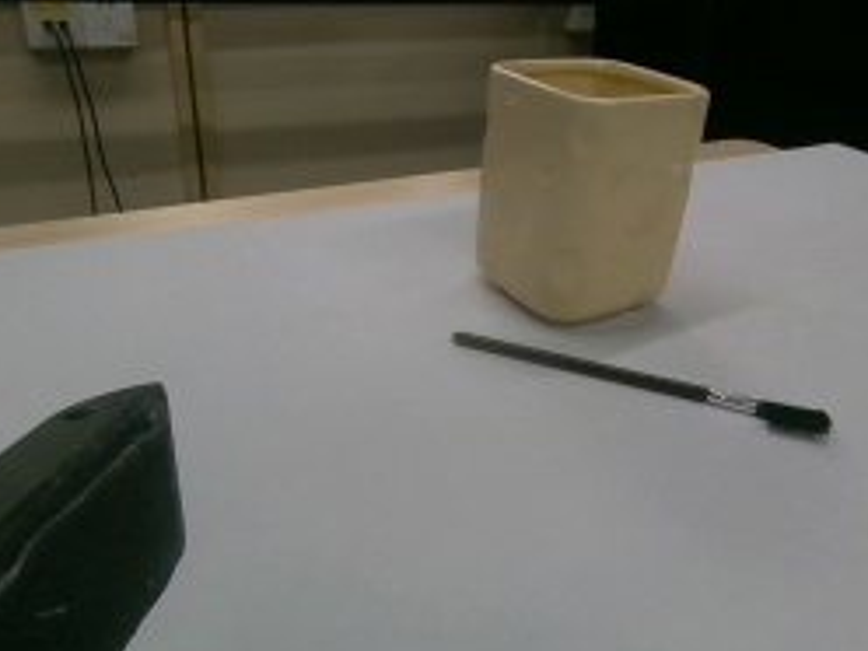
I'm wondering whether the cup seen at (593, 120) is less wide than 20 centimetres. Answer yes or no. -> yes
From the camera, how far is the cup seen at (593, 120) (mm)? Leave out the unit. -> 311
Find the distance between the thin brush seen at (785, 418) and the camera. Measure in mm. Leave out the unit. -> 308
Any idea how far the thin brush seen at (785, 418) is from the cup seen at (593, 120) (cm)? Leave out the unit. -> 14.4
